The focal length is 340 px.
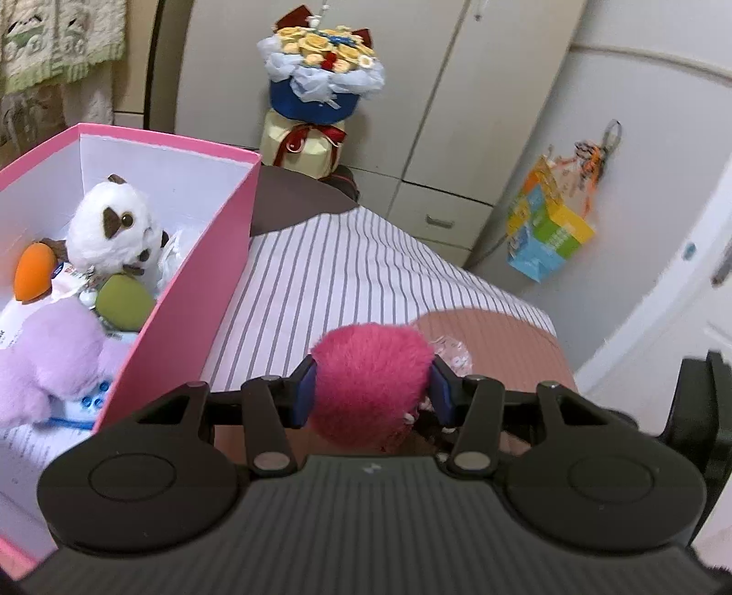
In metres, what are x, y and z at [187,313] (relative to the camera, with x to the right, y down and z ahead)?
(-0.094, 0.016, 0.158)

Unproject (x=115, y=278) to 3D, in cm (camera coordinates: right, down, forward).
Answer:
(-18.0, -0.3, 19.2)

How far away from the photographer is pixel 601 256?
0.603 meters

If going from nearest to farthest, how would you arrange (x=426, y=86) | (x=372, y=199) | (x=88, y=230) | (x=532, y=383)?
1. (x=88, y=230)
2. (x=532, y=383)
3. (x=426, y=86)
4. (x=372, y=199)

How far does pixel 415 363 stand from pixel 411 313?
19.6cm

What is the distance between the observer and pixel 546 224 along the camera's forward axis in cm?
64.2

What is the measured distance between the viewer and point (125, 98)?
0.793 metres

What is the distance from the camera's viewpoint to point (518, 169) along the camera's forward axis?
1.010 meters

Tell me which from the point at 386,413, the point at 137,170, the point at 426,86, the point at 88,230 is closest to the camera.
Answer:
the point at 386,413

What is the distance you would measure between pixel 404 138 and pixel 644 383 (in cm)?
94.5

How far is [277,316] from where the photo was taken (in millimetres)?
275

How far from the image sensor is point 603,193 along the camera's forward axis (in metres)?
0.620

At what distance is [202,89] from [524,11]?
36.37 inches

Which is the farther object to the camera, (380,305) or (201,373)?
(380,305)

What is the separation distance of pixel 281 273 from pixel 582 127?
2.846 ft

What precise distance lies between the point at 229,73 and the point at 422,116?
55.0cm

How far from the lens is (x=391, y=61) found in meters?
0.764

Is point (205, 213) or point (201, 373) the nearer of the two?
point (201, 373)

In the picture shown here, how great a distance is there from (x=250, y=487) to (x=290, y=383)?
2.39 inches

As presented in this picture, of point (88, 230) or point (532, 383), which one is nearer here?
point (88, 230)

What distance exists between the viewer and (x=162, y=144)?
232 mm

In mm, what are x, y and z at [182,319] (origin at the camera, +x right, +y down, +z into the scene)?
(-93, 18, 151)

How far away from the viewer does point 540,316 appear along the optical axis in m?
0.425
